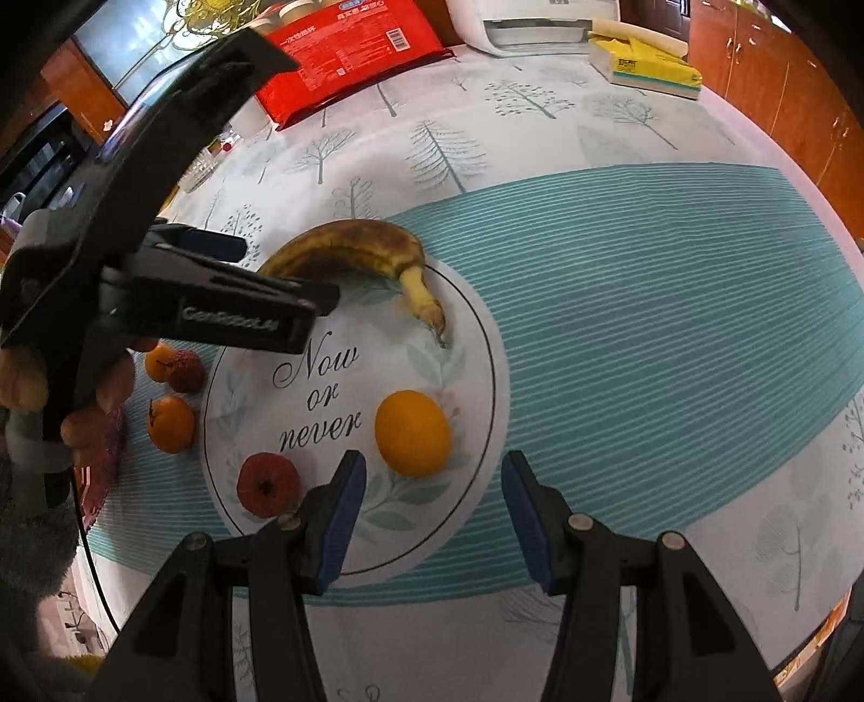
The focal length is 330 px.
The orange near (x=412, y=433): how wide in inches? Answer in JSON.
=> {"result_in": 1.3}
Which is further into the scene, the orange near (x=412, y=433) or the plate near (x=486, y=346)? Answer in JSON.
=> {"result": "plate"}
